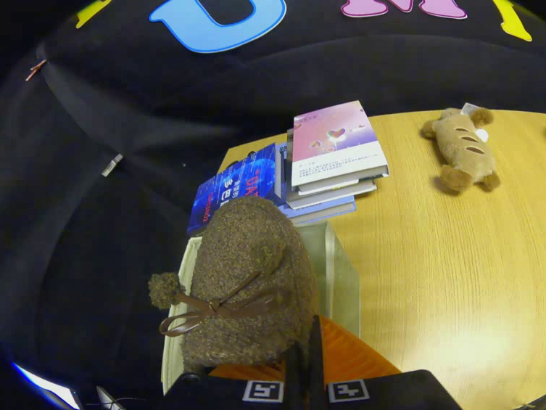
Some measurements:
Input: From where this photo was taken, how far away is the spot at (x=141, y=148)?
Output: around 81.8 centimetres
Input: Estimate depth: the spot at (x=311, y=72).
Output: around 52.8 centimetres
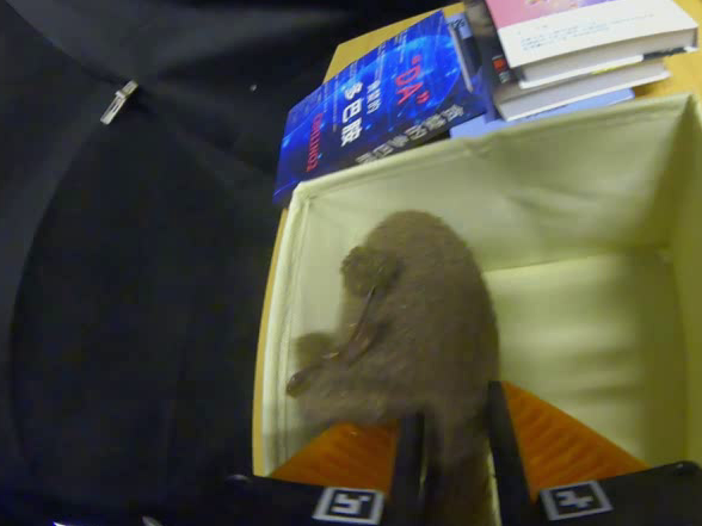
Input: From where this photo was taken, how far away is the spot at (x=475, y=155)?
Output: around 16.7 centimetres
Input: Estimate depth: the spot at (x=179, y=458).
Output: around 58.4 centimetres
